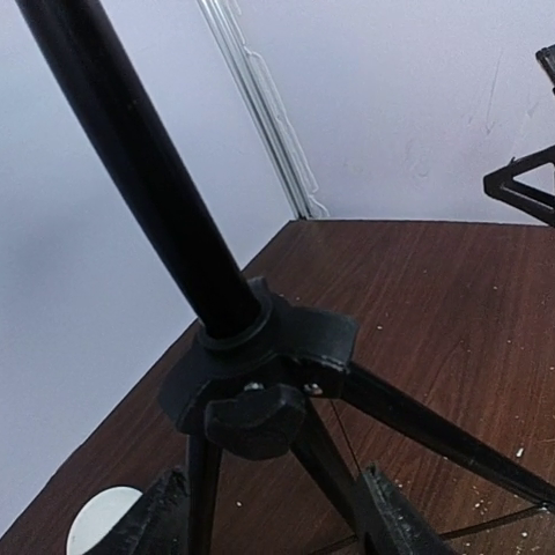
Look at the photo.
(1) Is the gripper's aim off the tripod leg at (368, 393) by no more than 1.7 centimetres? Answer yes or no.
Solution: no
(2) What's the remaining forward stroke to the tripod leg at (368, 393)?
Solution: 3.1 centimetres
